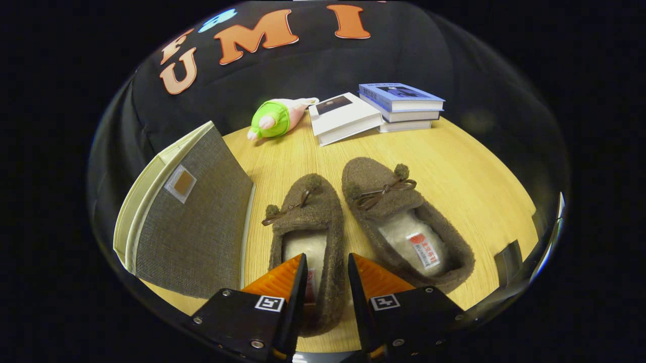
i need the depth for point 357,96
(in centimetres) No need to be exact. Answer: 64
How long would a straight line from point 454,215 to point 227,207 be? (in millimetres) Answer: 327
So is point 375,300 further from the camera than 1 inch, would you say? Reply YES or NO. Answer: YES.
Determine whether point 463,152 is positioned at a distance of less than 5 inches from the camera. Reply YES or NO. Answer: NO.
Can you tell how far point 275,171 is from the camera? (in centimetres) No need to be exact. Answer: 34
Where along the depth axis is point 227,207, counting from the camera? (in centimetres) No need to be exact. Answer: 21
